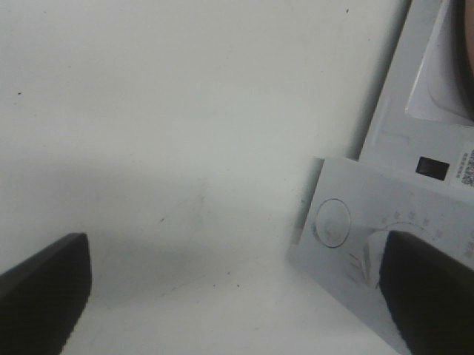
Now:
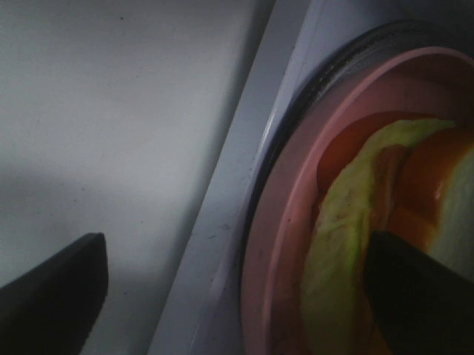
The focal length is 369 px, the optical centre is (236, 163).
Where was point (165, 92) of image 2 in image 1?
out of view
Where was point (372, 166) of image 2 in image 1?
out of view
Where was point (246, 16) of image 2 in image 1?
out of view
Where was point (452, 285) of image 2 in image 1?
on the gripper
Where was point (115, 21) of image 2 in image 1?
out of view
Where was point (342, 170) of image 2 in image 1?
out of view
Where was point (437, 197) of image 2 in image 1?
out of view
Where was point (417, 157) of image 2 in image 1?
out of view
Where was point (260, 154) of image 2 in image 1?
out of view
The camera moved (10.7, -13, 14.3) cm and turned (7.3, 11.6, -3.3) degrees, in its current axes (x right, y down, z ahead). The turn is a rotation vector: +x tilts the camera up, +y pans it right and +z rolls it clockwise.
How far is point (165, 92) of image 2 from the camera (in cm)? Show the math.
Match in image 1: out of view, so can't triangulate
Estimated depth ~ 18.7 cm
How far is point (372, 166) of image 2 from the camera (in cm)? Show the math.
Match in image 1: out of view, so can't triangulate
Estimated depth ~ 17.5 cm
